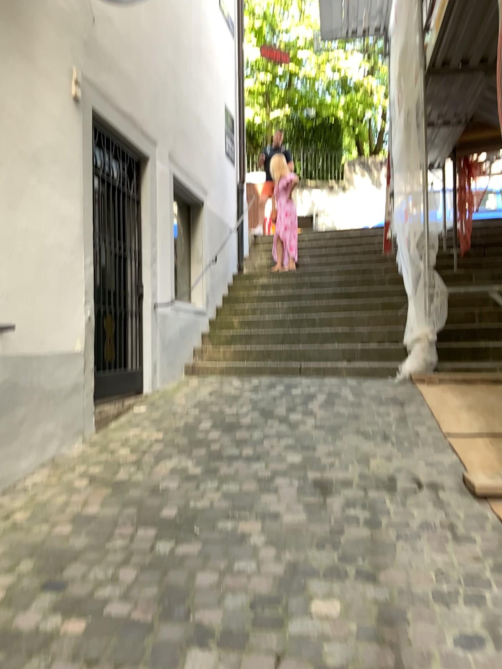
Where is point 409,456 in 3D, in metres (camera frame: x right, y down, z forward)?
(0.89, 0.68, 3.20)

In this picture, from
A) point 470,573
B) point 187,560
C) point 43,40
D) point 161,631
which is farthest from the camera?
point 43,40

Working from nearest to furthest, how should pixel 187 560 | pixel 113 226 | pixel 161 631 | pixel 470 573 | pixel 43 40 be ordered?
pixel 161 631 < pixel 470 573 < pixel 187 560 < pixel 43 40 < pixel 113 226

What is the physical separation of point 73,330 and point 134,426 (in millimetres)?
858

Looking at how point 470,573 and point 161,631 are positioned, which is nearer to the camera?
point 161,631

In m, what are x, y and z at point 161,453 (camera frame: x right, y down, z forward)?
(-0.55, 0.73, 3.47)

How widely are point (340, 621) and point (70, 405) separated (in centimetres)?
241

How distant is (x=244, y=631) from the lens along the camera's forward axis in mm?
1762

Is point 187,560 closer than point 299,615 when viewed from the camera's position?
No

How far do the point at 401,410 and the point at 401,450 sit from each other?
88 centimetres

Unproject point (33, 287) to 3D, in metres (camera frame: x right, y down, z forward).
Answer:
(-1.25, -0.27, 3.26)

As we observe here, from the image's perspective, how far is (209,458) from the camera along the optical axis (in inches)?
131

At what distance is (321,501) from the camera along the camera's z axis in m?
2.66

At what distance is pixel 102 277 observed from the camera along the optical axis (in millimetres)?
4307

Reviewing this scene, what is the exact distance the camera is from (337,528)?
239cm

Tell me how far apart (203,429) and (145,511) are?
1336 mm

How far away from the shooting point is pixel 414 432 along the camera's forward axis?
3627 millimetres

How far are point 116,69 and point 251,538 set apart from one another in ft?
12.0

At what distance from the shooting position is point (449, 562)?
6.81 ft

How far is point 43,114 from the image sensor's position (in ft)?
11.1

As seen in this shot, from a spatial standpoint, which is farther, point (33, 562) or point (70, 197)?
point (70, 197)

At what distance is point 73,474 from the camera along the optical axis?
125 inches

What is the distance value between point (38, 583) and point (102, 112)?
3.32 metres
